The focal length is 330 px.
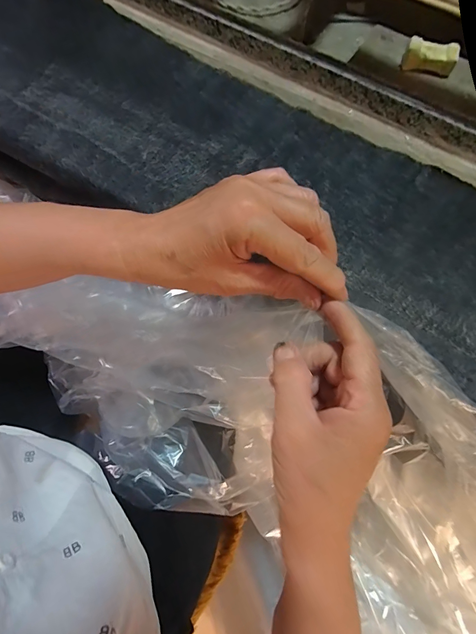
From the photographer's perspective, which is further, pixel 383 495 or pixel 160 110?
pixel 383 495

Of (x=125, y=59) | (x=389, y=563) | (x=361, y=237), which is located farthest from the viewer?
(x=389, y=563)

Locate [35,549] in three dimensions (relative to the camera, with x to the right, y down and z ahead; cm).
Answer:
(-14.5, 16.7, 23.3)

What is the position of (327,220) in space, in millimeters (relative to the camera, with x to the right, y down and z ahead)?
(54, -58, 196)

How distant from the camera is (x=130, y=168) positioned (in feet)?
1.09

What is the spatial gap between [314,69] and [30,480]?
0.48 m

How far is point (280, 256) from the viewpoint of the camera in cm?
18.8

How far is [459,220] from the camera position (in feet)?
1.01

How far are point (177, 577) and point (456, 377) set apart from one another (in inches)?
14.52

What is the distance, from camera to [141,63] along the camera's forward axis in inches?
14.64

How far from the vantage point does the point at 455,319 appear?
11.12 inches

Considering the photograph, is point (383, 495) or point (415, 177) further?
point (383, 495)

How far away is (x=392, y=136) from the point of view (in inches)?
13.35

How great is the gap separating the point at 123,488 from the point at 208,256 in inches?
11.46

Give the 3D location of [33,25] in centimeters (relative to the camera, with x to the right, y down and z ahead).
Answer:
(-24.3, -34.5, 38.5)

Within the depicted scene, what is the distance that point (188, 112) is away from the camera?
1.145 feet

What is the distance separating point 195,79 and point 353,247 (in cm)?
26.1

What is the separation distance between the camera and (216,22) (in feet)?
1.17

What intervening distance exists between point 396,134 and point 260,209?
0.26 meters

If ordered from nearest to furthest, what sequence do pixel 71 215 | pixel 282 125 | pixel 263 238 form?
pixel 263 238 → pixel 71 215 → pixel 282 125

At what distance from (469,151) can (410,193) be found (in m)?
0.08

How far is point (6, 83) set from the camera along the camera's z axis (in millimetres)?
362

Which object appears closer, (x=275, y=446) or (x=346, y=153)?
(x=275, y=446)
